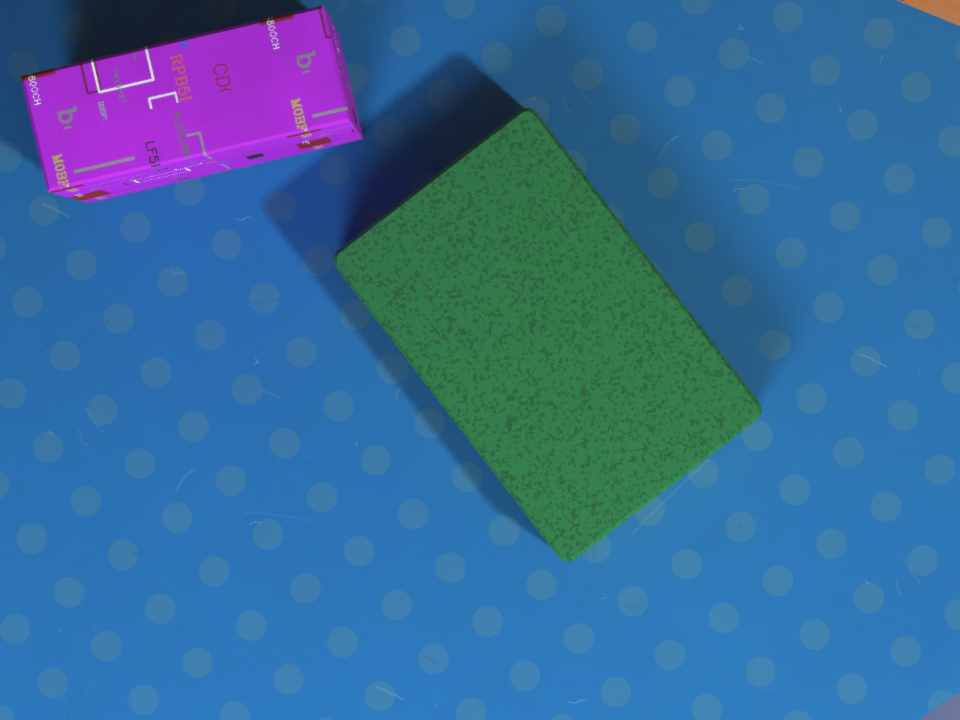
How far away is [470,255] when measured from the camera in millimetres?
898

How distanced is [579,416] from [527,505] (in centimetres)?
2.8

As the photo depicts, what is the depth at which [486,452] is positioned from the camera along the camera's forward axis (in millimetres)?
899

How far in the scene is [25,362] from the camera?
924 mm

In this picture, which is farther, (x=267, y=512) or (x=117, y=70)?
(x=267, y=512)

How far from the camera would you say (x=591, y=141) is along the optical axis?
0.92 metres

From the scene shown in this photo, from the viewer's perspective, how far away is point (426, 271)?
0.90 m

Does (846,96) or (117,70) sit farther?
(846,96)

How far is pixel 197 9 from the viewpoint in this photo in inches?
36.30

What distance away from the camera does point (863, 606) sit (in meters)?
0.93

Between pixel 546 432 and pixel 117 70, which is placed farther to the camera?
pixel 546 432

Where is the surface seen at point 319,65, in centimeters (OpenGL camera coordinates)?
(-4.0, 7.3, -83.2)

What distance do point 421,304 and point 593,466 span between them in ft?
0.21

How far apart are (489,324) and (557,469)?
43 millimetres

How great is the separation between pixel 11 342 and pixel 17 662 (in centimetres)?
8.9

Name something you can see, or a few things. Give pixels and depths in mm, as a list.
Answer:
- sponge (547, 334): 898 mm

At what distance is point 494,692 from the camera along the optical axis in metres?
0.93

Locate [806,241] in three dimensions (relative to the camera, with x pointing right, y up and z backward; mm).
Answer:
(90, 33, -923)
